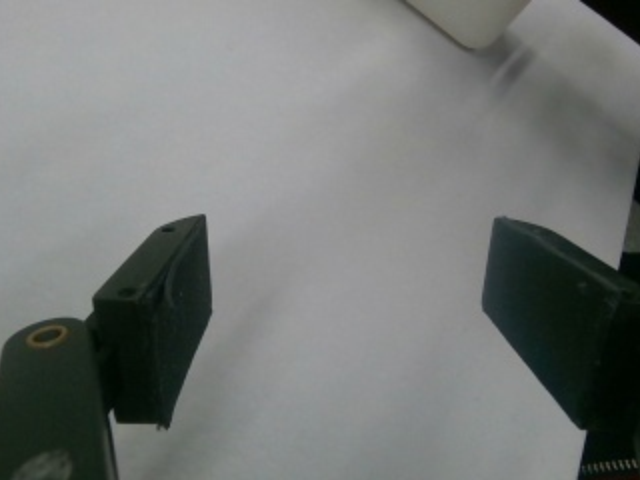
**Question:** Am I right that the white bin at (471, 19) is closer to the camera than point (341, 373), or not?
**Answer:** no

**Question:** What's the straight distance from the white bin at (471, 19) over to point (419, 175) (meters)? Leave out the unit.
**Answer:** 0.145

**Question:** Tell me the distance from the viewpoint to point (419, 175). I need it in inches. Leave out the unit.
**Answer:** 9.4

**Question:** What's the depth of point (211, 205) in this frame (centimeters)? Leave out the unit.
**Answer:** 18.0

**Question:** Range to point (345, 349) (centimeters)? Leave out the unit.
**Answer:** 17.1

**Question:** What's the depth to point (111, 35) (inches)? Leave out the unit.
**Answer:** 8.1

